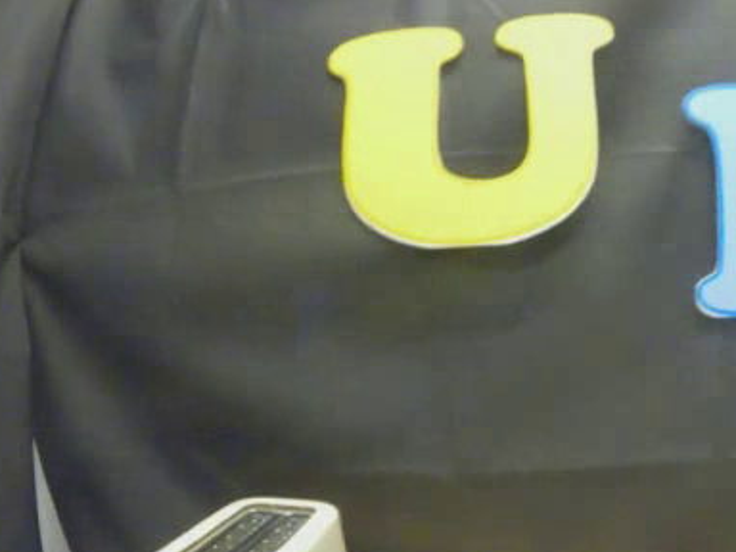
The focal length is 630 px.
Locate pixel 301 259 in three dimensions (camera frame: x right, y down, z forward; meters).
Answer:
(-0.085, -0.025, 0.776)

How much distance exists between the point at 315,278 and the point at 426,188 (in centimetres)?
18.6

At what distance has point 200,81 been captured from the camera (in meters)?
0.854

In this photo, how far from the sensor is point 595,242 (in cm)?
68.2

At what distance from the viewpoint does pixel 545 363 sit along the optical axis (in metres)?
0.689

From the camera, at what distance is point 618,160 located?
0.682 meters

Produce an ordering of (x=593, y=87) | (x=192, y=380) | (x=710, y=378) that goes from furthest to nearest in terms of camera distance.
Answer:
(x=192, y=380) → (x=593, y=87) → (x=710, y=378)

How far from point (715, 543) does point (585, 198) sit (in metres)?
0.518

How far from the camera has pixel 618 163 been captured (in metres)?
0.681

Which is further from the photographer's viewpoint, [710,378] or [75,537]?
[75,537]

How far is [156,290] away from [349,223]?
29.8cm

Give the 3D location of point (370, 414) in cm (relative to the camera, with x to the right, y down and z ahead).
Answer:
(0.1, 19.5, 74.7)

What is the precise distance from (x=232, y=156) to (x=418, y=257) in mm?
309

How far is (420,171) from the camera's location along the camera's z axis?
74.3 cm

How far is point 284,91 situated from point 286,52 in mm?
72

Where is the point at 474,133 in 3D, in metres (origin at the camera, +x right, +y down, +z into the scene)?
(0.126, -0.205, 0.743)

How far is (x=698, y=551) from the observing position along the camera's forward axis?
60.7 centimetres

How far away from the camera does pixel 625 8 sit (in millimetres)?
697

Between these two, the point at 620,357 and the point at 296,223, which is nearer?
the point at 620,357

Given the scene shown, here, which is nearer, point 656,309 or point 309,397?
point 656,309

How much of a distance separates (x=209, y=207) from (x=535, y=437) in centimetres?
54.3

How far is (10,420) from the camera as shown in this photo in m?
0.757

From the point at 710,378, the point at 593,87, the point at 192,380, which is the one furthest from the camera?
the point at 192,380
